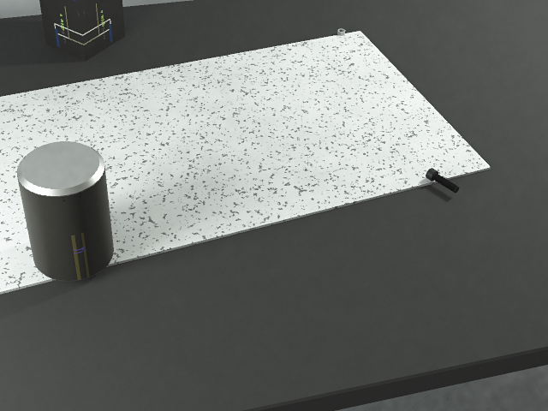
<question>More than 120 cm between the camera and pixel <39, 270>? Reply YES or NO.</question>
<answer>NO</answer>
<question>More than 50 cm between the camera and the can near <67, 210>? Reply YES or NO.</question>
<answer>YES</answer>
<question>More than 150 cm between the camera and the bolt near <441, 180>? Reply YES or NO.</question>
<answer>NO</answer>
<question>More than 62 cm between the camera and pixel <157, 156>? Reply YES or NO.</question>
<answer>YES</answer>
